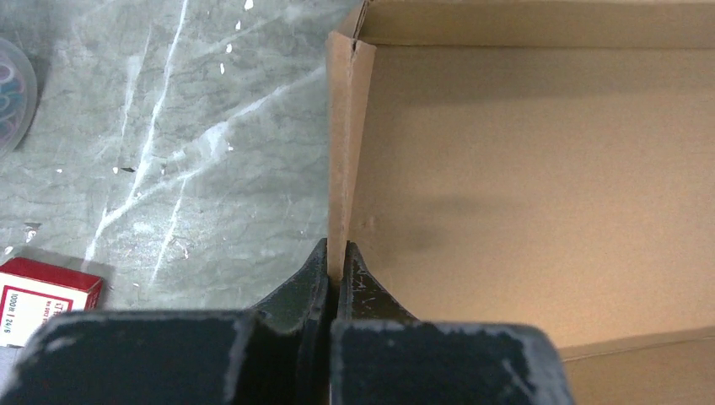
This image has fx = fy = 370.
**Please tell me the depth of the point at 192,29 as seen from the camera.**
0.155 m

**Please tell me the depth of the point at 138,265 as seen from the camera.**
0.178 m

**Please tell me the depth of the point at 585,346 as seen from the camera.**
0.218 m

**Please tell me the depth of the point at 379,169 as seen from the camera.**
0.161 m

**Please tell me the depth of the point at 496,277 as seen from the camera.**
0.190 m

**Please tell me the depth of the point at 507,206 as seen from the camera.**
0.178 m

